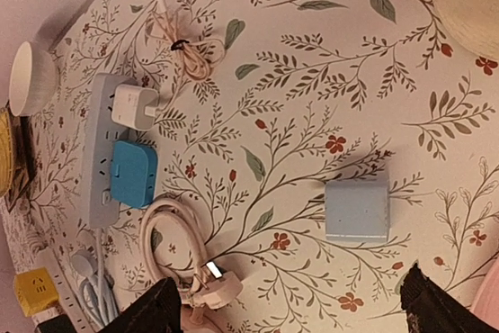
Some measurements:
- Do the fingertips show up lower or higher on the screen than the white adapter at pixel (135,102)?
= Lower
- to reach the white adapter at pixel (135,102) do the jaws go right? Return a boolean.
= False
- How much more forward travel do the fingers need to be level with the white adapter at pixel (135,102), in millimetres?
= 196
